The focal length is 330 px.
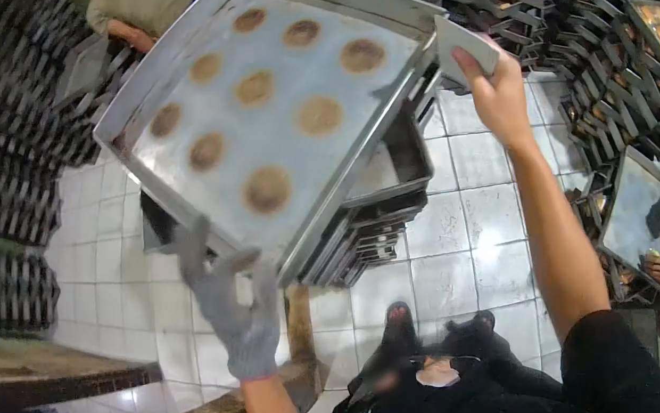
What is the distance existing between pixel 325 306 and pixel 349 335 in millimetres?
180

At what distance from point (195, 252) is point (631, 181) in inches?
54.65

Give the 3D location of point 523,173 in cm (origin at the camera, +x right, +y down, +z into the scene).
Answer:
(22.8, -3.9, 34.3)

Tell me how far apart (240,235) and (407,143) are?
269 millimetres

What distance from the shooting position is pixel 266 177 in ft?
1.431

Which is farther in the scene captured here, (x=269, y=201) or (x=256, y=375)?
(x=269, y=201)

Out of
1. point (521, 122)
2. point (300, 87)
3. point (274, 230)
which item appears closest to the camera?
point (521, 122)

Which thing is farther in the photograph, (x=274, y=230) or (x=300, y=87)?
(x=300, y=87)

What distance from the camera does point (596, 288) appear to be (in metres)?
0.294

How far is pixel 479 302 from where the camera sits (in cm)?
139.7

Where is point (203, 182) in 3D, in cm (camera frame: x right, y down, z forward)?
(-18.5, -3.4, 45.9)

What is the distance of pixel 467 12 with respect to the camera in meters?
1.143

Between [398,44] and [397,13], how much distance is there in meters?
0.070

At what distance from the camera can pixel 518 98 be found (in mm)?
324

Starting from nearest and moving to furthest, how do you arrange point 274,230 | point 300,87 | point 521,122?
point 521,122 < point 274,230 < point 300,87

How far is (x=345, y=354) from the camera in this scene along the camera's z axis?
1495 mm

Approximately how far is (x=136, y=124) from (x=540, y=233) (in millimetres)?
655

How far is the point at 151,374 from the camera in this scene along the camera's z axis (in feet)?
4.952

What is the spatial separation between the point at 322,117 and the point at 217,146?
0.165 meters

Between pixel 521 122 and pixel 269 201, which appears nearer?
pixel 521 122

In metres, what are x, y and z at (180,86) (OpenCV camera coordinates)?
(-0.272, -0.213, 0.527)

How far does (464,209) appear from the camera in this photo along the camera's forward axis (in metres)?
1.494

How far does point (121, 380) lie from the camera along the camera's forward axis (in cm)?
129.6
